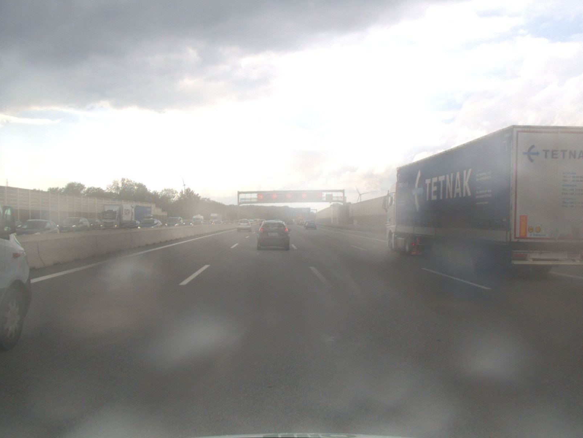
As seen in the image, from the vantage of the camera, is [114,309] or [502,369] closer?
[502,369]

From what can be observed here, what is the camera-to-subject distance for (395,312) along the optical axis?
9.92m

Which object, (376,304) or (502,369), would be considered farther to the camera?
(376,304)

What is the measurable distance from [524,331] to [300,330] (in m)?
3.15

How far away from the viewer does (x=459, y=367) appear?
620cm

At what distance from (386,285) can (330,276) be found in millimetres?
2396

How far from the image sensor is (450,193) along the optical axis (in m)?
21.3

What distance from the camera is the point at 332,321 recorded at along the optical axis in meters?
8.89

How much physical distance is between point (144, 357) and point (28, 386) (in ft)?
4.52

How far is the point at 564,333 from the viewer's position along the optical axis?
831 cm

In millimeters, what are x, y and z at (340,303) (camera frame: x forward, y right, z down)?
(10769, 894, 1475)

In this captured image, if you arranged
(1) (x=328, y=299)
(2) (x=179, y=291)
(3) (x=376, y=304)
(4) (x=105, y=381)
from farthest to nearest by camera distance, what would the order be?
(2) (x=179, y=291)
(1) (x=328, y=299)
(3) (x=376, y=304)
(4) (x=105, y=381)

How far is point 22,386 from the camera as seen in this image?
212 inches

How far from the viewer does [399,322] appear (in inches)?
352

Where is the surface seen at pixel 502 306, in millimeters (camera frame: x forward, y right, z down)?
(10767, 3827, 1514)

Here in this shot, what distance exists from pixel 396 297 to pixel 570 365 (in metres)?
5.69

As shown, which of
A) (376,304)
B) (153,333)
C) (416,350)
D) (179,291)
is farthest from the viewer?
(179,291)

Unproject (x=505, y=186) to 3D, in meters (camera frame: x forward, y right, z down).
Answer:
(16.57, 5.97, -0.86)

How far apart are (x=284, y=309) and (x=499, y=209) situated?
30.9 feet

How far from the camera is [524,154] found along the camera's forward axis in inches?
608

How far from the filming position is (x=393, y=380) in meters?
5.83

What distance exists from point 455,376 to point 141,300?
21.9 ft

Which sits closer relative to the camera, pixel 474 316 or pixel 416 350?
pixel 416 350
